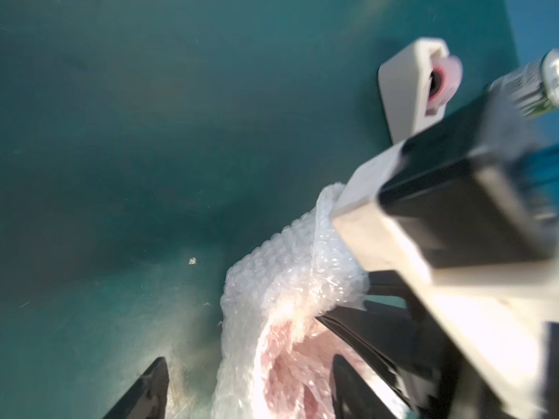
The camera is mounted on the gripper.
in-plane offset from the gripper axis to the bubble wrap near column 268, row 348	right: 0.4 inches / down: 1.9 inches
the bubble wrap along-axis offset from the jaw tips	1.3 inches
